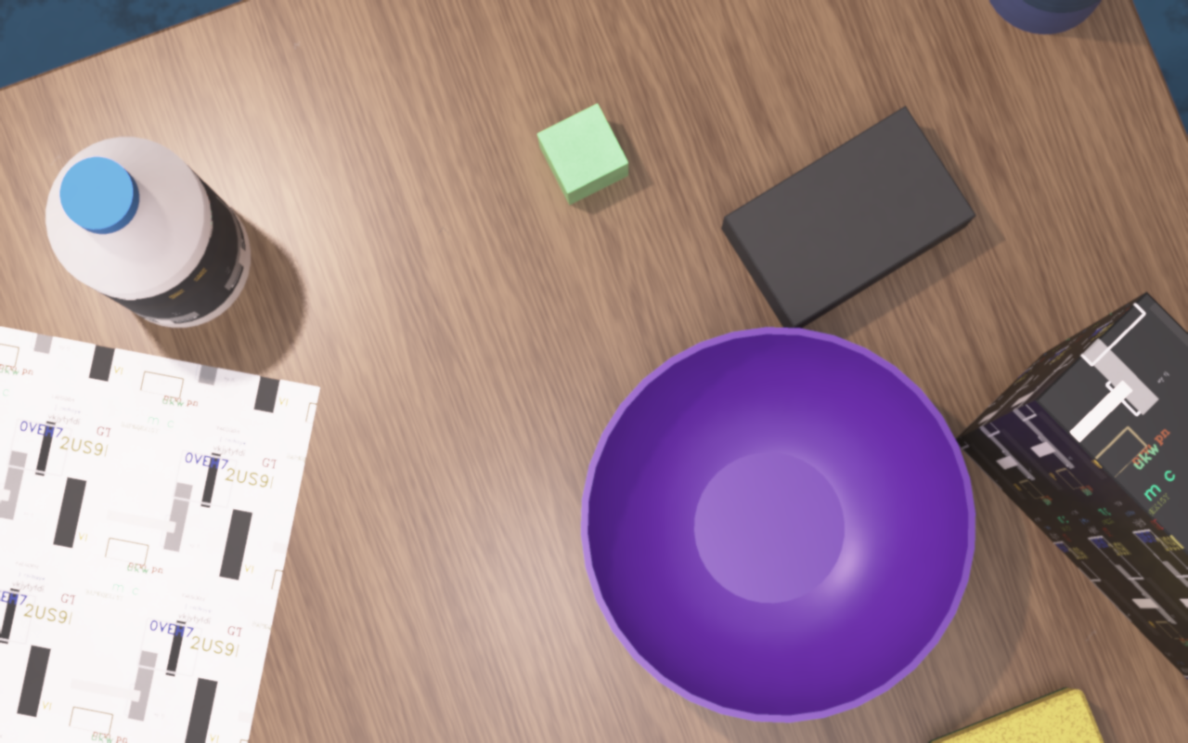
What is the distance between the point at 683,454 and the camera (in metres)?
1.054

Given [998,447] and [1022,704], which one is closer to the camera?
[998,447]

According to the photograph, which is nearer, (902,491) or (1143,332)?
(1143,332)

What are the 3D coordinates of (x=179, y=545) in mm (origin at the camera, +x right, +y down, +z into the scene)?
(-198, 83, 1063)

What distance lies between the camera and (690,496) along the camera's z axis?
1.057m

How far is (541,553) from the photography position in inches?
41.75

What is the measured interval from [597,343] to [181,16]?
2.943ft

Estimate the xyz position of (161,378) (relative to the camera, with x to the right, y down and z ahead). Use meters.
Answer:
(-0.208, 0.003, 1.071)

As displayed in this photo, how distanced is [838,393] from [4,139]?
1.385ft

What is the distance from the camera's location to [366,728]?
1.053m

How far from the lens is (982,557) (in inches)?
41.62

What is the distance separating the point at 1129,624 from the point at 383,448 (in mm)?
364

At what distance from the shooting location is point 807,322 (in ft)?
3.454

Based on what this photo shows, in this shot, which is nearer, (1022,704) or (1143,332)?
(1143,332)

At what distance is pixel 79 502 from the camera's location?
106.6 centimetres

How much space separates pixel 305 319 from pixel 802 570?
266 mm

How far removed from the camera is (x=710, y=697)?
99.8cm
